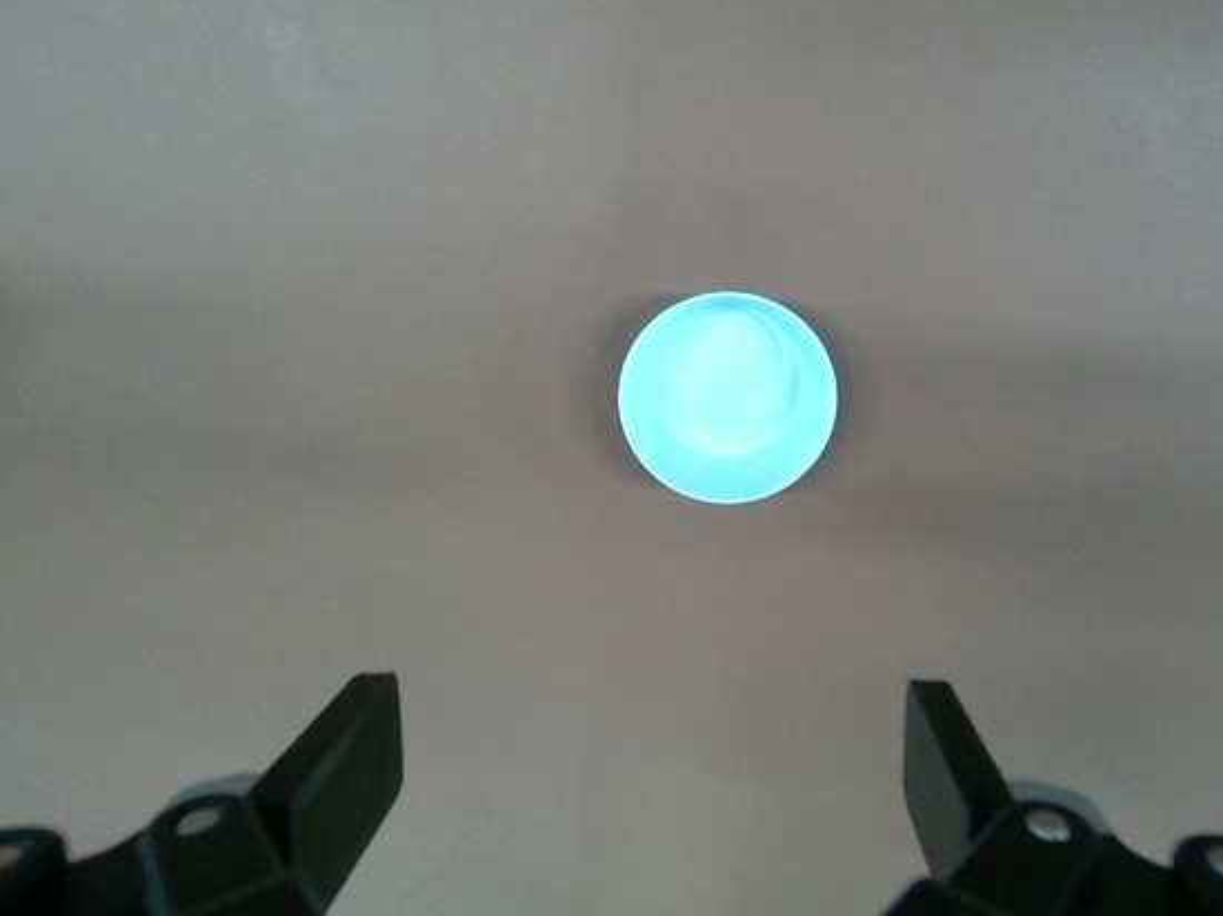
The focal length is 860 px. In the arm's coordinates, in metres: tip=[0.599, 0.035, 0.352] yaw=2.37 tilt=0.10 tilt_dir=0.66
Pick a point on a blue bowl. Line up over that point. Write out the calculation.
Blue bowl: pixel (728, 376)
Spot straight below the gripper: (700, 361)
Gap right in the image ≈ 0.016 m
Gap up in the image ≈ -0.009 m
Image right, in the arm's axes = (cos(yaw), sin(yaw)) = (cos(2.37), sin(2.37)) = (-0.717, 0.697)
Image up, in the arm's axes = (-sin(yaw), cos(yaw)) = (-0.697, -0.717)
Move = gap right × image right + gap up × image up = 0.016 × (-0.717, 0.697) + (-0.009) × (-0.697, -0.717) = (-0.005, 0.018) m
Goal = tip + move = (0.599, 0.035) + (-0.005, 0.018) = (0.594, 0.053) m
Length of the move = √((-0.005)² + 0.018²) = 0.019 m
Lined up before the move (within 0.02 m)? 0.019 < 0.02, so yes
